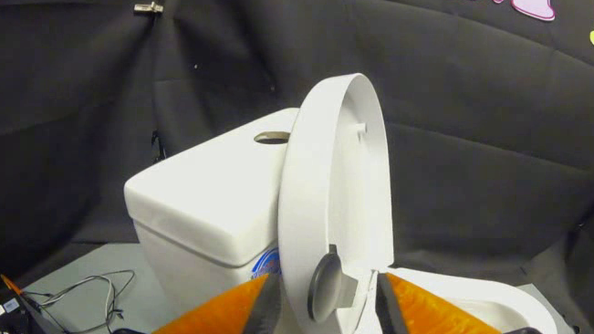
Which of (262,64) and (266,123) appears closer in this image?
(266,123)

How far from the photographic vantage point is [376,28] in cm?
70.9

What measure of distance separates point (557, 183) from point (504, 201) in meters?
0.217

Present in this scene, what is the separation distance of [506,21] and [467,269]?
105.0 cm

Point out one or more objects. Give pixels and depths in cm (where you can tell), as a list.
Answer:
- tank (199, 198): 19.8 cm
- white toilet lid (332, 180)
- grey knob (325, 284)
- round flush button (273, 136): 33.7 cm

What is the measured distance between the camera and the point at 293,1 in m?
0.726

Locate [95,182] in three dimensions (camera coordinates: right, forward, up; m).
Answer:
(-0.724, 0.891, -0.069)

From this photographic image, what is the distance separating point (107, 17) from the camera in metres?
0.662

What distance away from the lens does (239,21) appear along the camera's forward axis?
0.799 m

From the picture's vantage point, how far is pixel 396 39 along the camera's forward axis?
0.708 meters

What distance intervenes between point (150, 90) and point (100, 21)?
0.353 metres

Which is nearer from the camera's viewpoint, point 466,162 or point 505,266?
point 466,162

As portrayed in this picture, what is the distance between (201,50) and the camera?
2.840 ft

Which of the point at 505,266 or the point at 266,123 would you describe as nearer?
the point at 266,123

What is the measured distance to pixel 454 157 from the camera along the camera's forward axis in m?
0.800

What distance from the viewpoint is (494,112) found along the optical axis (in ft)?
2.311

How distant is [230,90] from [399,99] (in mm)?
519

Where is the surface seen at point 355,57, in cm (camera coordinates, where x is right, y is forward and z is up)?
(15.5, 76.2, 34.5)
